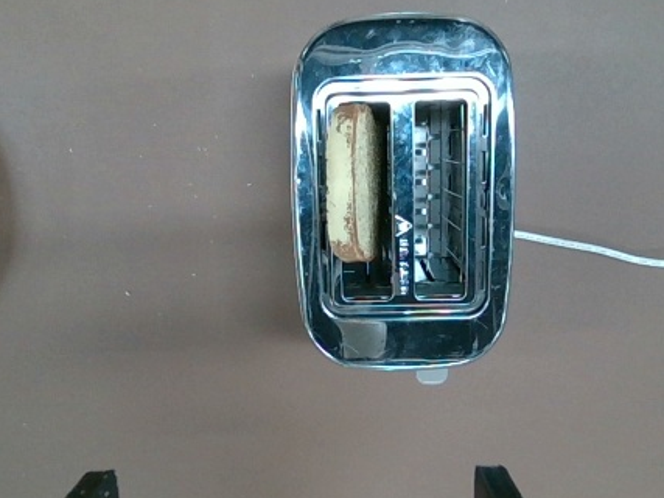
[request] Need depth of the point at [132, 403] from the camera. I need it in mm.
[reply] 649 millimeters
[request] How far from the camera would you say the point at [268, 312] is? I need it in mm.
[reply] 624 millimeters
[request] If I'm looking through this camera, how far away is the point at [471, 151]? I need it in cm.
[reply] 41.5 centimeters
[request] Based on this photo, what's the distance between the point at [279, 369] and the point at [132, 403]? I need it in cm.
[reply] 16.5 centimeters
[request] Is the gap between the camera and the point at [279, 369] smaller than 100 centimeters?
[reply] yes
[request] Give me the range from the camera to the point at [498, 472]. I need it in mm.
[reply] 138 millimeters
